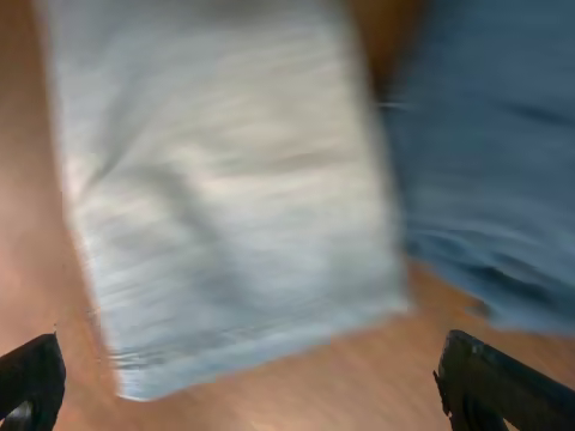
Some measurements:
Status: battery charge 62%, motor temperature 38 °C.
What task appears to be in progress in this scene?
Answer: Handling or folding fabric items
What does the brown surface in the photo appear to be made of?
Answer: Wood or a wood-like material
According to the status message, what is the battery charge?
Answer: 62%
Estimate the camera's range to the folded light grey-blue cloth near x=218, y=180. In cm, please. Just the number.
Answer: 19.6
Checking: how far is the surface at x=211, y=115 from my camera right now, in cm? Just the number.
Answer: 19.3
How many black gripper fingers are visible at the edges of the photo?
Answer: Two black gripper fingers are visible.
